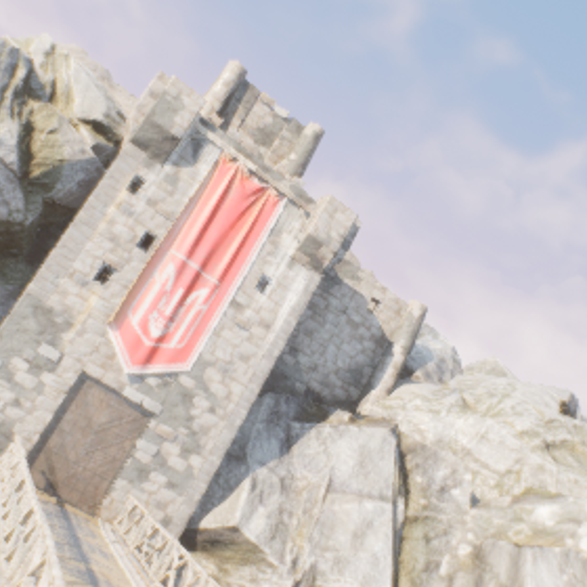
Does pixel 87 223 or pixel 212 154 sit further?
pixel 212 154

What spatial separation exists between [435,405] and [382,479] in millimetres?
4704

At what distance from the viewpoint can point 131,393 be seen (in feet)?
77.1

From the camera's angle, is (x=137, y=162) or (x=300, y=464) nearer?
(x=137, y=162)

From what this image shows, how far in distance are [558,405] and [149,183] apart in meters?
22.7

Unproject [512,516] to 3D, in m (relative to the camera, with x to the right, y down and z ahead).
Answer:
(8.56, 8.74, 26.39)

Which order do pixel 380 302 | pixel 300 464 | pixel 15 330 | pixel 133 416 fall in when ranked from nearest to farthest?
pixel 15 330
pixel 133 416
pixel 300 464
pixel 380 302

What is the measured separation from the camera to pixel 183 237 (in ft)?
80.5

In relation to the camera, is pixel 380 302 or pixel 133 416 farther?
pixel 380 302

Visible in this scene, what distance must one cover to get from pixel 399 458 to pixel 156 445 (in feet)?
34.4

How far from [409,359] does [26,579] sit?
25.0 m

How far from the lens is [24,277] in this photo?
24.3 metres

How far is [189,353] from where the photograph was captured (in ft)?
80.3

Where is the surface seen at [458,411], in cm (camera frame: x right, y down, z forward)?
(727, 524, 2976)

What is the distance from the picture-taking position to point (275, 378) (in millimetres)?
29095

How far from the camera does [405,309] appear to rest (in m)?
32.1

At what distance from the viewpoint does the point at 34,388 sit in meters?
22.3

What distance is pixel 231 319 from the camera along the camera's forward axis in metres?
25.3

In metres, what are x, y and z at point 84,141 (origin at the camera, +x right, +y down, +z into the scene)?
(-8.28, -6.02, 26.48)

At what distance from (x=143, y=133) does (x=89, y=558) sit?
47.7ft

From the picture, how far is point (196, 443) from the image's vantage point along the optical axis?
2441 centimetres

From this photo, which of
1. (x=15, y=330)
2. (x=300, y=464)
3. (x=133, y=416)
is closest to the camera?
(x=15, y=330)

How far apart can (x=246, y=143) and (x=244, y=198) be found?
2.23m
